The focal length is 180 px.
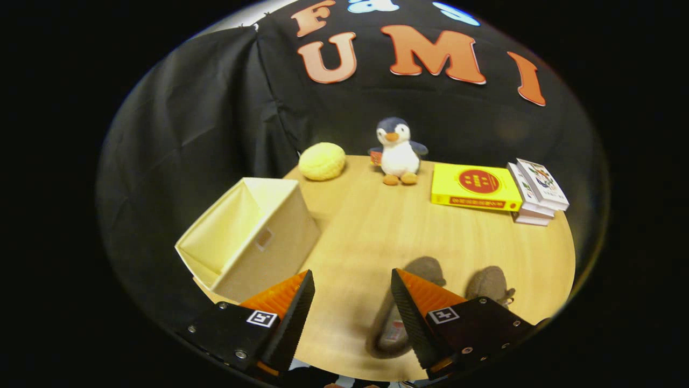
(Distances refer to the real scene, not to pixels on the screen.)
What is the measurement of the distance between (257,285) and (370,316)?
0.204m

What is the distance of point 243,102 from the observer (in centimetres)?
70.8

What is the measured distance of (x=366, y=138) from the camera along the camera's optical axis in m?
0.820

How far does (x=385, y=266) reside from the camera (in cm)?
33.1

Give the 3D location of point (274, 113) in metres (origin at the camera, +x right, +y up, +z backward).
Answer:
(-0.449, 0.589, -0.856)

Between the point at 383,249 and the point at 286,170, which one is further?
the point at 286,170

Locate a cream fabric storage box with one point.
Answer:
[253, 237]

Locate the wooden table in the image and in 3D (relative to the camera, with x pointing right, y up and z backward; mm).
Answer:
(371,231), at (50, -84, -409)

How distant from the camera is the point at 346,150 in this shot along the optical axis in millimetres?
947

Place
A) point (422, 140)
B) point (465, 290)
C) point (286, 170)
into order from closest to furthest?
point (465, 290)
point (422, 140)
point (286, 170)

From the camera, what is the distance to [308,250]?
1.231 ft

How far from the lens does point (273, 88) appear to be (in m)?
0.764

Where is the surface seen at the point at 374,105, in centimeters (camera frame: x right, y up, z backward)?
(10.4, 47.4, -65.5)

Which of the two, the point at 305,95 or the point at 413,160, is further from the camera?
the point at 305,95

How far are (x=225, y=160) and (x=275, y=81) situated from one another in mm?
600

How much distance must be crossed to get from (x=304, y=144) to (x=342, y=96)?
459 millimetres

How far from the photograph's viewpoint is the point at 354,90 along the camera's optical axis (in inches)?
24.96

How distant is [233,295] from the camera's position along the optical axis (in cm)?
17.9

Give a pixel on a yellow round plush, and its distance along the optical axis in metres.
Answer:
[322, 161], 0.558 metres

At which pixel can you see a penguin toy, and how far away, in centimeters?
(398,152), 49.8 centimeters

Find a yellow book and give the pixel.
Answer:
[476, 187]

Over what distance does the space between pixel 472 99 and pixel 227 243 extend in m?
0.942
